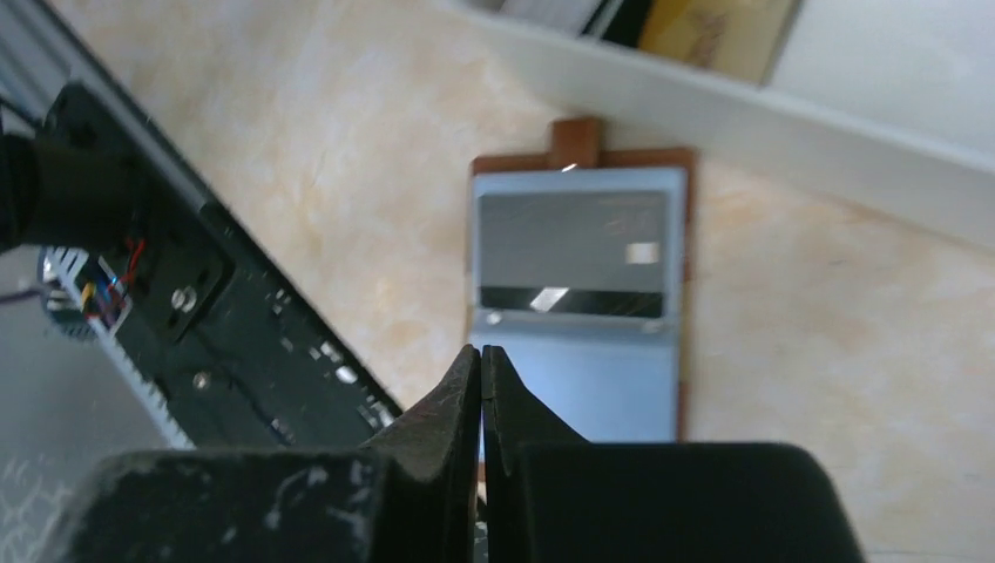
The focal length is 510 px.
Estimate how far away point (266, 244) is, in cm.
29.9
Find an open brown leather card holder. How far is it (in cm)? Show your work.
Pixel: (610, 393)
Endpoints: (468, 275), (690, 282)
Span in pixels = √((690 - 468)² + (282 - 275)²) = 222 px
True span ≈ 10.2 cm
Distance from the camera = focal length · true span / span in pixels = 510 · 10.2 / 222 = 23.4 cm
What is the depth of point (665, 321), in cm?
21.4
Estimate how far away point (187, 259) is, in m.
0.309
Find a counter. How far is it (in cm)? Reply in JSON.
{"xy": [821, 352], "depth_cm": 20.2}
